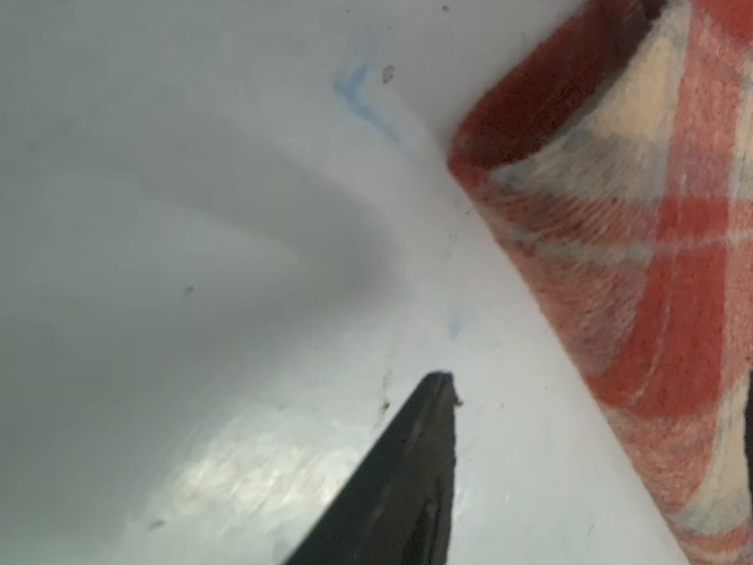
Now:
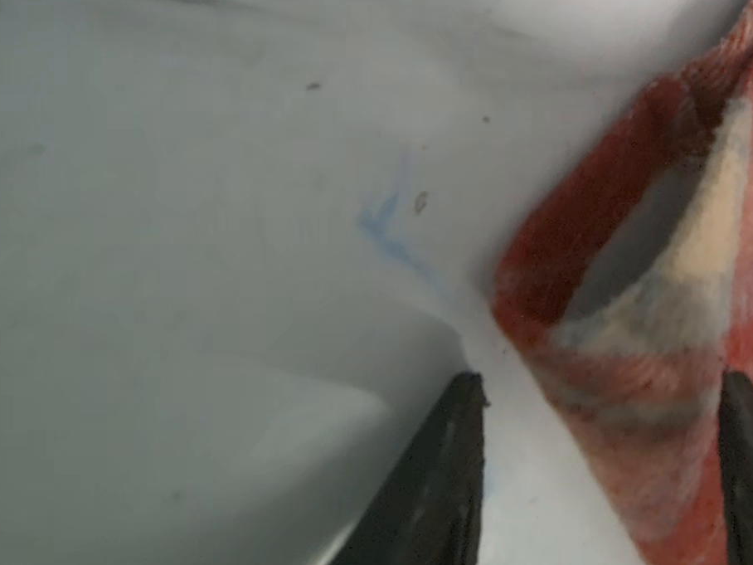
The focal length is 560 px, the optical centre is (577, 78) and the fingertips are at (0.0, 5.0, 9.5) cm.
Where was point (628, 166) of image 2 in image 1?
[579, 60]
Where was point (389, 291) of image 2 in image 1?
[359, 148]
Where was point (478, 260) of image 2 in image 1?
[439, 127]
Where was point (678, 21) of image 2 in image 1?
out of view
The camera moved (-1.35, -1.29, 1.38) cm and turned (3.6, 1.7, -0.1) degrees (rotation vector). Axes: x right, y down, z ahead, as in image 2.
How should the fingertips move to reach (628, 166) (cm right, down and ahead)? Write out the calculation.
Same point in image 1: (579, 60)
Lens distortion: small, but non-square pixels can throw off triangulation
Depth by eye ≈ 11.9 cm
Right of the camera ≈ 1.1 cm
Down from the camera ≈ 1.7 cm
Offset = (right, down, depth) − fingertips = (1.1, 1.7, 11.9) − (0.0, 5.0, 9.5) = (1.1, -3.3, 2.4) cm
Between the fingers? no
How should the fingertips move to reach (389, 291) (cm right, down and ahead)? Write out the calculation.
Same point in image 1: (359, 148)
Lens distortion: small
Corrected for the turn = (359, 148) rotated by (-3.6, -1.7, 0.1) degrees = (337, 185)
Disparity in y = 185 − 291 = -106 px
Pixels from centre = 185 − 78 = 107 px
Depth = (focal length × move down − pixels from centre × move ahead) ÷ disparity = (560 × (-1.29) − 107 × 1.38) ÷ (-106) = (-722.4 − 147.66) ÷ (-106) = -870.06 ÷ (-106) = 8.2 cm
Right of the camera ≈ -2.8 cm
Down from the camera ≈ 2.9 cm
Offset = (right, down, depth) − fingertips = (-2.8, 2.9, 8.2) − (0.0, 5.0, 9.5) = (-2.8, -2.1, -1.3) cm
Between the fingers? no
